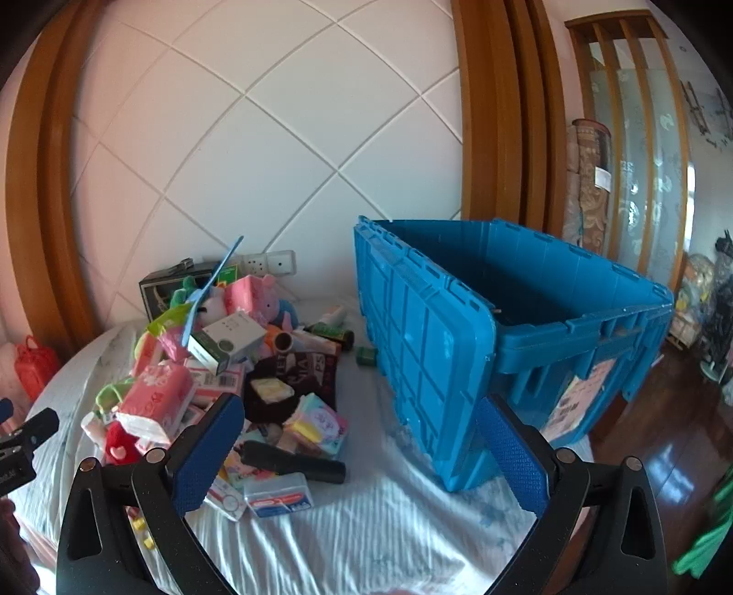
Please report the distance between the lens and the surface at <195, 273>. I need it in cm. 71.0cm.
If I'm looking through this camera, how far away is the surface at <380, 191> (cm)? Roughly 84.9cm.
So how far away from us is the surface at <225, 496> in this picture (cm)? Close to 29.8cm.
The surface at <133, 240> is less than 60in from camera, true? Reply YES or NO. YES
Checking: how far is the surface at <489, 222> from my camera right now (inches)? That's 27.0in.
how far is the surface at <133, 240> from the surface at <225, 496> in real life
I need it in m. The distance is about 0.888m.
